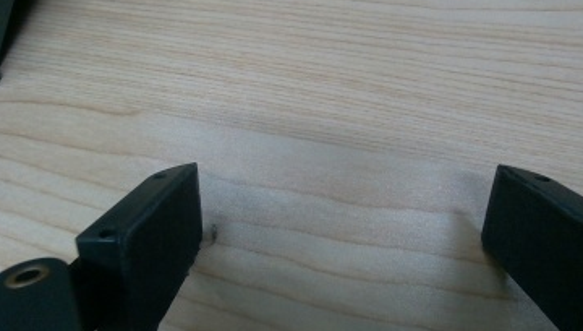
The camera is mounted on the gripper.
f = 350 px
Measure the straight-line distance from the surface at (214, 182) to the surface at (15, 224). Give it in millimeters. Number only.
59
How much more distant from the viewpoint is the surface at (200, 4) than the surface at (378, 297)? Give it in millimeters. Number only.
57
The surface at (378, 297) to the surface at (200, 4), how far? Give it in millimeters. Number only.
132
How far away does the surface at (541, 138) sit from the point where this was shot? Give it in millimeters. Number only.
112
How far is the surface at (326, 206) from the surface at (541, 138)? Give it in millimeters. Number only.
75
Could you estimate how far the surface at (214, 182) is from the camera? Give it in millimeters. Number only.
110
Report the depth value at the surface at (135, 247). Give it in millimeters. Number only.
62
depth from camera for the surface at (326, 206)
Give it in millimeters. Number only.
104
